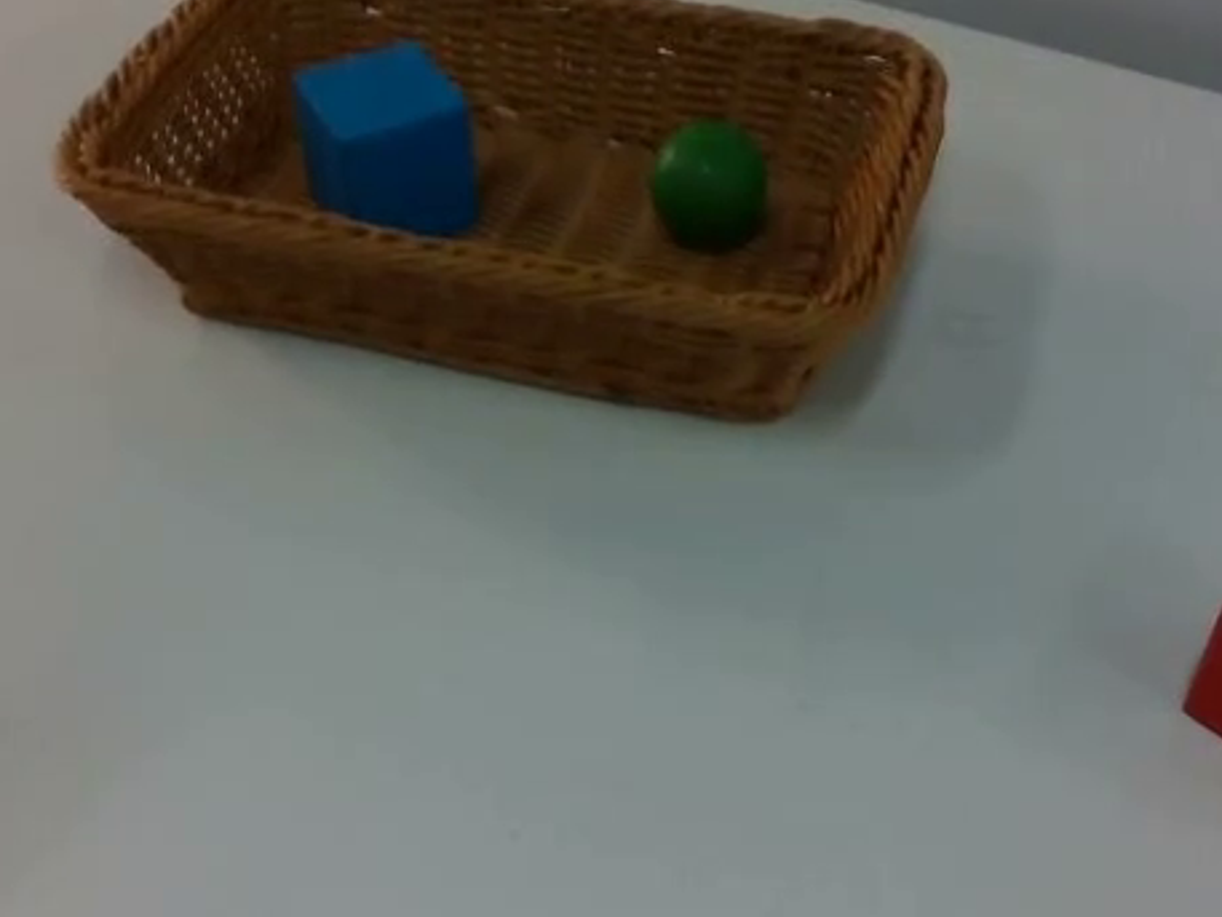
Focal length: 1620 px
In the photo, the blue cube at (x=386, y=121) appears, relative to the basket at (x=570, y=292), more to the left.
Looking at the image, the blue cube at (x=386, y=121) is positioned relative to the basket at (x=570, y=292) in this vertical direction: up.
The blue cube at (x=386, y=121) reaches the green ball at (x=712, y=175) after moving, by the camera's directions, 115 millimeters right, 15 millimeters down and 11 millimeters forward.
